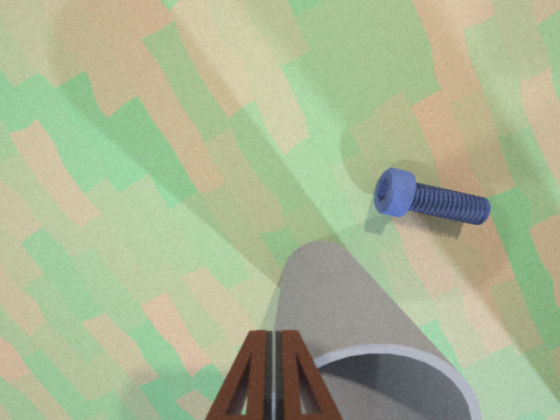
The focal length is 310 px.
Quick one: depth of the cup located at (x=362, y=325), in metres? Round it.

That's 0.09 metres.

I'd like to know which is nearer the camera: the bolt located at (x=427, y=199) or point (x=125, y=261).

It looks like the bolt located at (x=427, y=199) is nearer.

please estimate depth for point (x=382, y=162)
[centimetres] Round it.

About 18 centimetres from the camera.

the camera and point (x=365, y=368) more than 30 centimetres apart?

no

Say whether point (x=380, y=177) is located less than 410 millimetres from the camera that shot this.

yes

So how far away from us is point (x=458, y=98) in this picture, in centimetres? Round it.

The camera is 17 centimetres from point (x=458, y=98).

